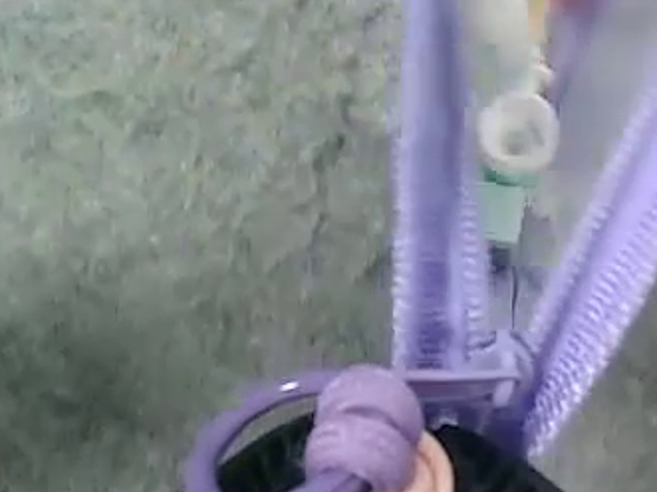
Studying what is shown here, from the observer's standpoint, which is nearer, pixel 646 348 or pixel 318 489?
pixel 318 489

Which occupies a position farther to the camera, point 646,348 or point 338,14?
point 338,14

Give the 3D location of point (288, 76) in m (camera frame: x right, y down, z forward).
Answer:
(-0.014, -0.061, 0.335)

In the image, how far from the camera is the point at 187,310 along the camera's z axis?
12.03 inches

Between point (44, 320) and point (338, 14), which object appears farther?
point (338, 14)

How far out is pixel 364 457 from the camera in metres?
0.11

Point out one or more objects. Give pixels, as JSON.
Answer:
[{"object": "slider", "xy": [483, 368]}]

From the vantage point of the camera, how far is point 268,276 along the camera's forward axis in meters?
0.31

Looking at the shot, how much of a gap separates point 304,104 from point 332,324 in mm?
83

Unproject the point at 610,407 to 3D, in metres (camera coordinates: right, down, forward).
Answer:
(0.094, 0.054, 0.288)

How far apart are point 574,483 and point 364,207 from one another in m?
0.12

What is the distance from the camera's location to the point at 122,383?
298mm

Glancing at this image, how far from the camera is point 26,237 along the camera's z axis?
1.037 feet

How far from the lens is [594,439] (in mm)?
284

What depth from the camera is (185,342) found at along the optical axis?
11.88 inches

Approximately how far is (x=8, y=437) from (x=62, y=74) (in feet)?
0.42

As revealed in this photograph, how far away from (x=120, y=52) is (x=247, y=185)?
0.225 feet

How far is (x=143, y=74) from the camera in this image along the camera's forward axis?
0.34 m
